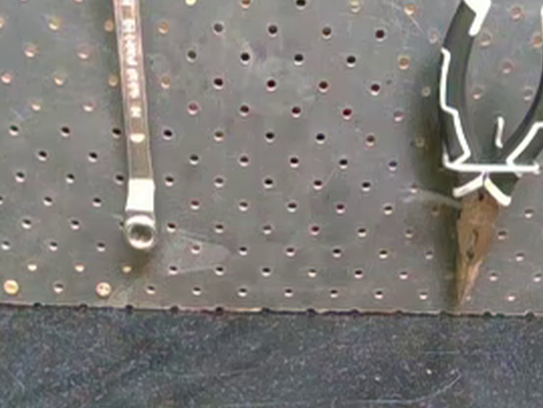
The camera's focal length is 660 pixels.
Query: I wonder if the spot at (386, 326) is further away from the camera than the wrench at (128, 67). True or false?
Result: true
